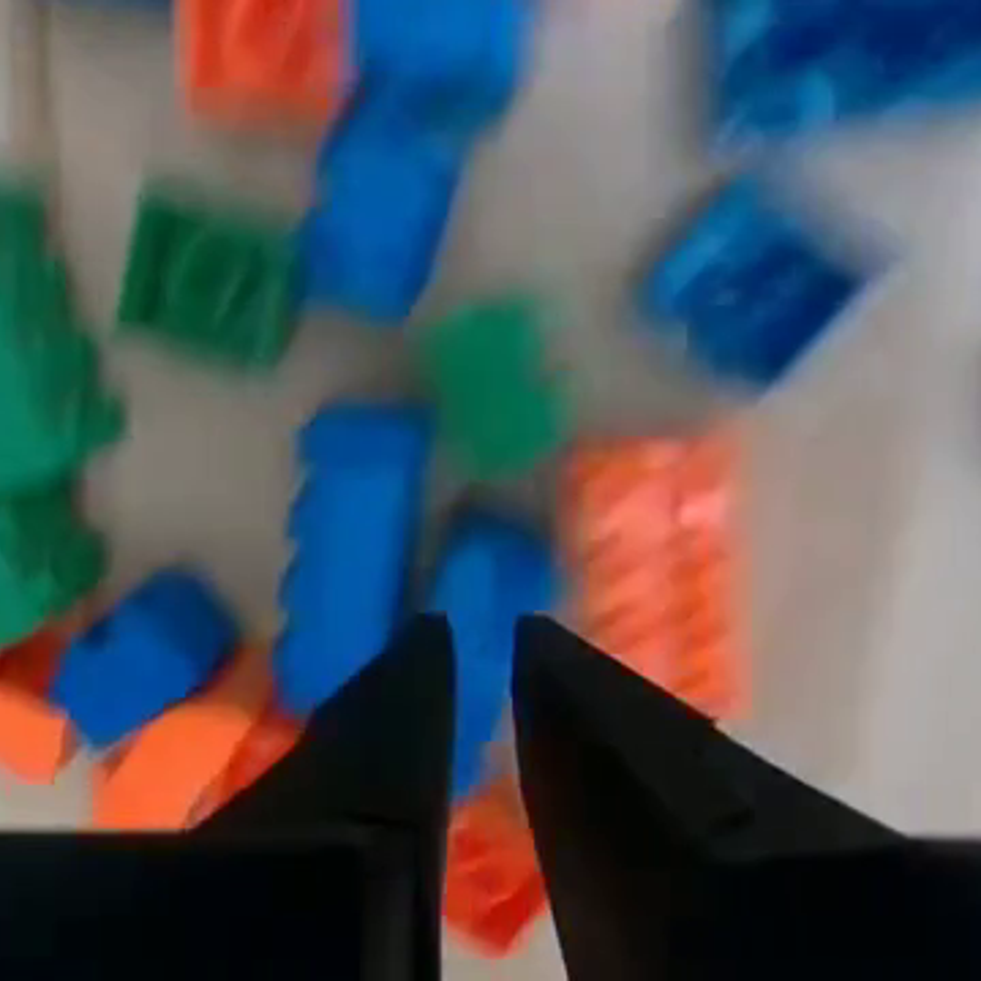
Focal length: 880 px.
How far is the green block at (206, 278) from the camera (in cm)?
17.2
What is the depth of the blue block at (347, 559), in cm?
17.6
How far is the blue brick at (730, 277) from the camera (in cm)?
16.7
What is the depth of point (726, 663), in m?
0.186
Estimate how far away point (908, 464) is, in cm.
18.8
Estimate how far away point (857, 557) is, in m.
0.195
